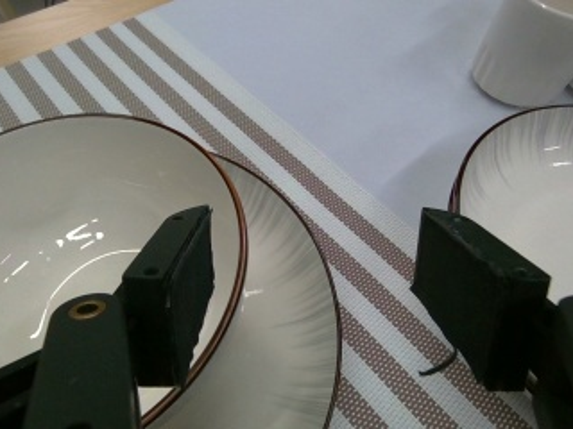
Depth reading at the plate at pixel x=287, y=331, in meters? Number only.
0.166
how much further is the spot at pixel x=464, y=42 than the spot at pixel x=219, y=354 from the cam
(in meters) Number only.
0.144
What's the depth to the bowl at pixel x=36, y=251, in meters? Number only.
0.161
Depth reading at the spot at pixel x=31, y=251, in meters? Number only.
0.160
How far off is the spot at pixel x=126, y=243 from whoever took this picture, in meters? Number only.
0.176
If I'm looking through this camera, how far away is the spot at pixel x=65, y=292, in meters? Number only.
0.168
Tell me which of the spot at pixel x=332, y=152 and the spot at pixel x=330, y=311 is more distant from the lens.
spot at pixel x=332, y=152
